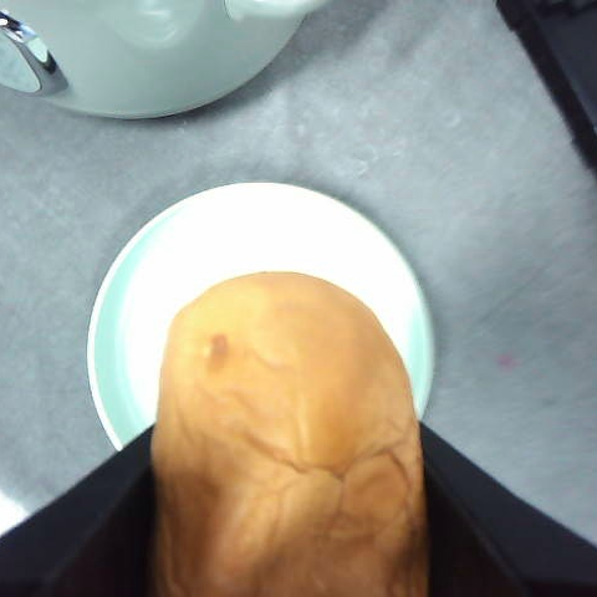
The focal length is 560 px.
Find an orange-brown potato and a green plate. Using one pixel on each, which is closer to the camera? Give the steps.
Orange-brown potato: at (286, 434), depth ≈ 8.5 cm
Green plate: at (143, 291), depth ≈ 34.1 cm
Comparison: 8.5 < 34.1
Closer to the camera: orange-brown potato
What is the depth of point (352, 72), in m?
0.39
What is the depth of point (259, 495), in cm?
8.2
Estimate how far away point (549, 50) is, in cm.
37.9
